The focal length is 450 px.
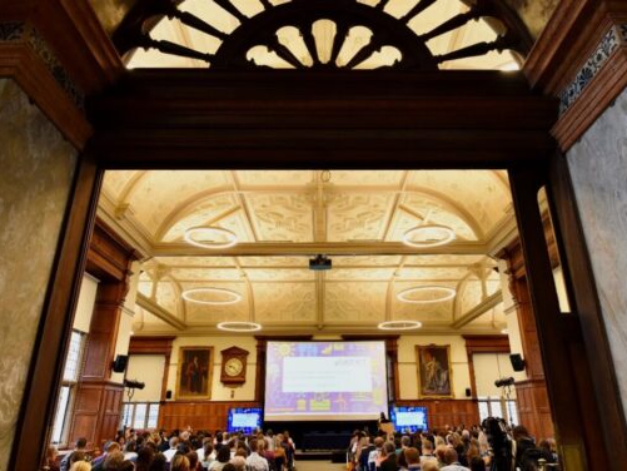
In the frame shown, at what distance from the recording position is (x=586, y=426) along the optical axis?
2.14m

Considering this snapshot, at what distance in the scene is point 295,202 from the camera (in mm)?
8178

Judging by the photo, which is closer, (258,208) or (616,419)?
(616,419)

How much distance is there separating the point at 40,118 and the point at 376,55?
4.20 metres

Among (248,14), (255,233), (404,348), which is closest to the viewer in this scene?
(248,14)

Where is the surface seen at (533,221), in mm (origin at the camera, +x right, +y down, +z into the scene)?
(1261, -82, 2534)

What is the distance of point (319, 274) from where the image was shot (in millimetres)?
11883

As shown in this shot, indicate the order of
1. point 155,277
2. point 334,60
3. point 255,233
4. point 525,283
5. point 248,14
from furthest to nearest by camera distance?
point 155,277
point 255,233
point 525,283
point 248,14
point 334,60

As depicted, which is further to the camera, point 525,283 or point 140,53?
point 525,283

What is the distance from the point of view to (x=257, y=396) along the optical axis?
46.4 feet

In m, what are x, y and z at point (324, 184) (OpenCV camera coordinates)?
(0.20, -0.86, 7.63)

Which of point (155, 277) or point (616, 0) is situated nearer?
point (616, 0)

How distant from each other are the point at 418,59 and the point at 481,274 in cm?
918

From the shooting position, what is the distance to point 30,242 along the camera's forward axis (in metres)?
2.11

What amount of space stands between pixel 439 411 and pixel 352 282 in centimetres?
530

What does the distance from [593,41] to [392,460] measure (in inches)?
182

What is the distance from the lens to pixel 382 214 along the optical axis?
8.43 m

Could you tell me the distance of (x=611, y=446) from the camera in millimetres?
2025

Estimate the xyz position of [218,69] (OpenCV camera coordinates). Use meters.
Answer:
(-0.58, -1.01, 2.75)

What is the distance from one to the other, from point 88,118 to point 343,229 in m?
6.49

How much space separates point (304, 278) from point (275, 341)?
3.02m

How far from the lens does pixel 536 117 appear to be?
2588 millimetres

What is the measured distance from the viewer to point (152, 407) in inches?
572
